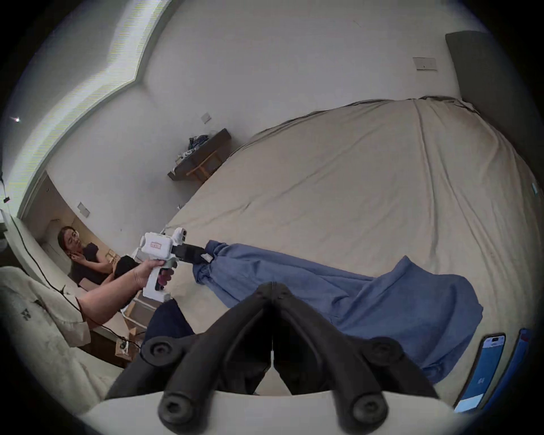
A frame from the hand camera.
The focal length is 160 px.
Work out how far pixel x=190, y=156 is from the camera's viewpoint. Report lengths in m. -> 1.403 metres.
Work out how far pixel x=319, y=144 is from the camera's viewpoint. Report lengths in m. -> 0.667 metres.
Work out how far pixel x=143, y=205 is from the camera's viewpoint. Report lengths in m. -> 1.763 metres.
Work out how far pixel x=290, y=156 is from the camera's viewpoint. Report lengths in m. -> 0.716 metres.
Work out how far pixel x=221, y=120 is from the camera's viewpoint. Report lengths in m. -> 1.559 metres.
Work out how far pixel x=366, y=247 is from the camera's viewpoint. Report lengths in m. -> 0.271 metres.
